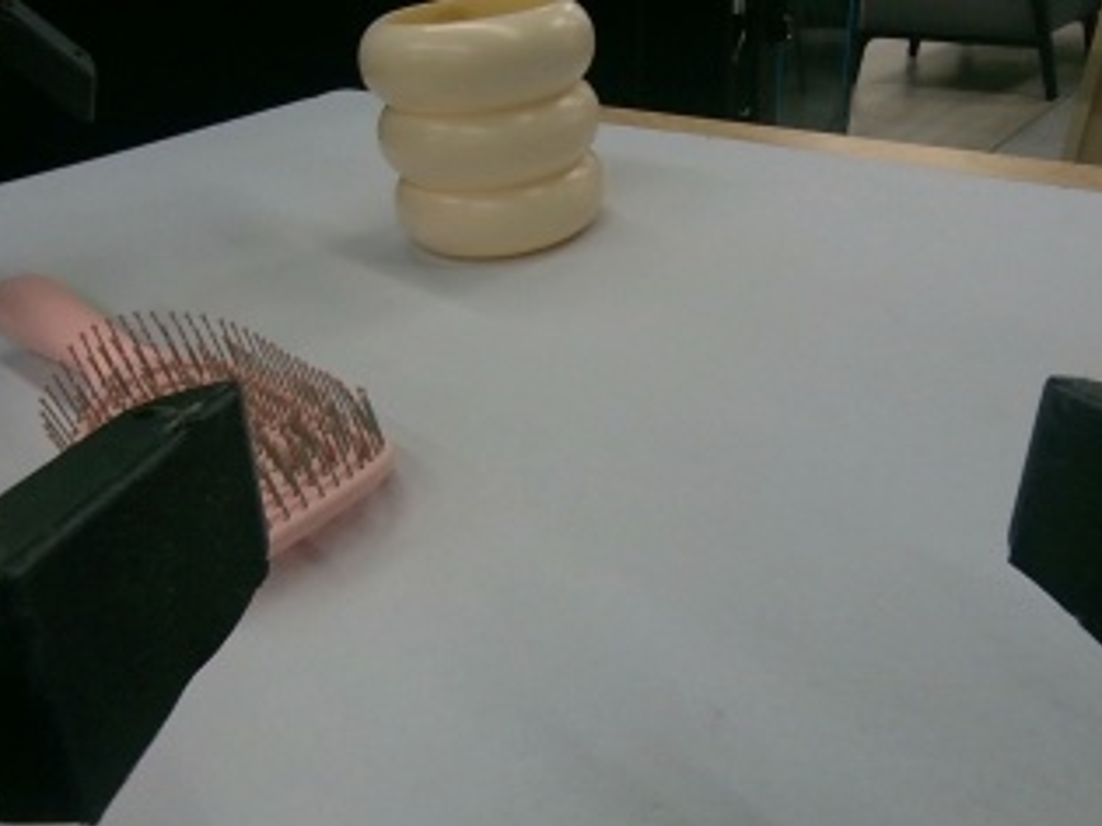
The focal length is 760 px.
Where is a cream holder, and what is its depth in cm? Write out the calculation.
Pixel: (488, 124)
Edges: (379, 129), (596, 129)
Size in the image = 596 - 379 = 217 px
Real size ~ 9.6 cm
Depth = focal length * real size / size in the image = 760 * 9.6 / 217 = 33.6 cm
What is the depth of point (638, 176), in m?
0.43
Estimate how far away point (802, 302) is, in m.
0.29
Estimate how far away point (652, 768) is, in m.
0.15
